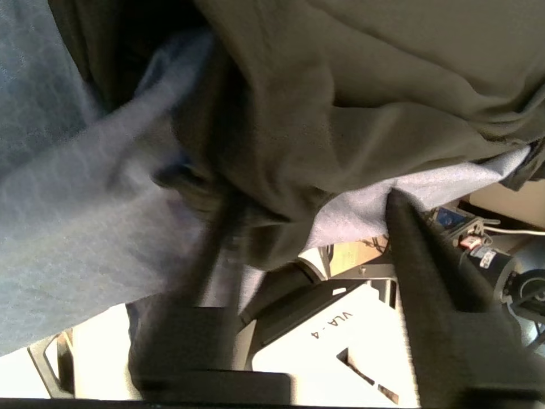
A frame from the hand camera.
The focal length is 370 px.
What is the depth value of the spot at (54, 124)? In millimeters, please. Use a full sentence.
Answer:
The spot at (54, 124) is at a depth of 125 mm.
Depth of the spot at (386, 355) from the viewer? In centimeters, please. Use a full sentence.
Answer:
The spot at (386, 355) appears at a camera distance of 38.8 cm.
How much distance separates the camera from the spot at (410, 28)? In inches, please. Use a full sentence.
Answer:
The distance from the camera to the spot at (410, 28) is 8.1 in.
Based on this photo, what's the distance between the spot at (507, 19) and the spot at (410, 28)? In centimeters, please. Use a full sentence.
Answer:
The Euclidean distance from the spot at (507, 19) to the spot at (410, 28) measures 12.4 cm.
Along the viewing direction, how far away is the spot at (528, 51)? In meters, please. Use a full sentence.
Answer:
The spot at (528, 51) has a depth from the camera of 0.313 m.
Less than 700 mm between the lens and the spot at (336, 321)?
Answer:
yep
